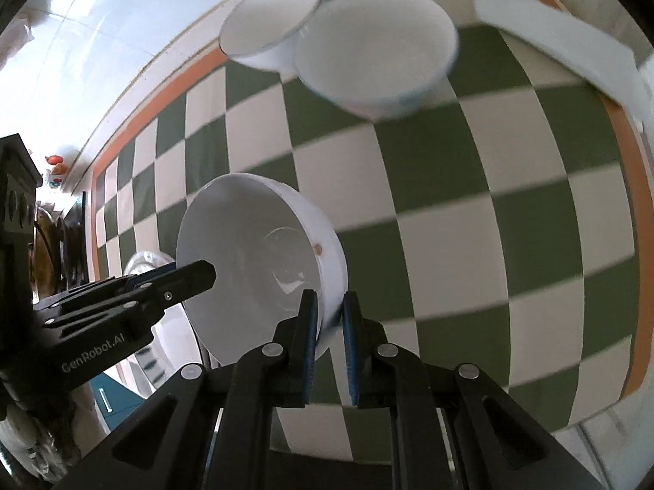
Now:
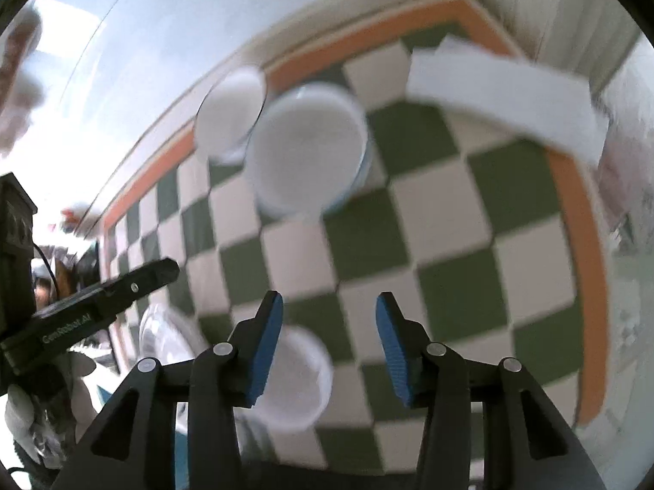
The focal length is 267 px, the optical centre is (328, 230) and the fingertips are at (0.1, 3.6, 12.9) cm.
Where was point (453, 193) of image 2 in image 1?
[527, 121]
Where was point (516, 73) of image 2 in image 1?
[575, 26]
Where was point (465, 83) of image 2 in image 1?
[531, 22]
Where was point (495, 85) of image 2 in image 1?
[558, 31]
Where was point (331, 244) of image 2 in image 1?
[388, 162]
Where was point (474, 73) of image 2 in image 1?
[538, 16]
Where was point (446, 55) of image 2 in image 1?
out of view
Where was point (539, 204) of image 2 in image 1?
[602, 148]
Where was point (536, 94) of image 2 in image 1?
[594, 47]
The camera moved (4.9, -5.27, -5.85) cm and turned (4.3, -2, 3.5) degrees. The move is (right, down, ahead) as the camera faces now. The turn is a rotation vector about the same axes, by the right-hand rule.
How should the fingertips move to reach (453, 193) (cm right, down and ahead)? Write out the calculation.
In image 1: (527, 121)
Lens distortion: too large to triangulate
Depth by eye ≈ 21.6 cm
Right of the camera ≈ 11.1 cm
Down from the camera ≈ -3.3 cm
From the fingertips = (right, down, depth) − fingertips = (11.1, -3.3, 21.6) − (0.1, 3.6, 12.9) = (11.0, -6.9, 8.7) cm
Between the fingers? no
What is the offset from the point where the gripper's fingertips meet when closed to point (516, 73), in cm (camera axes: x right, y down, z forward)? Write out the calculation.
In image 1: (575, 26)
Lens distortion: too large to triangulate
Depth by eye ≈ 16.7 cm
Right of the camera ≈ 17.3 cm
Down from the camera ≈ -14.5 cm
From the fingertips = (right, down, depth) − fingertips = (17.3, -14.5, 16.7) − (0.1, 3.6, 12.9) = (17.2, -18.1, 3.8) cm
Between the fingers? no
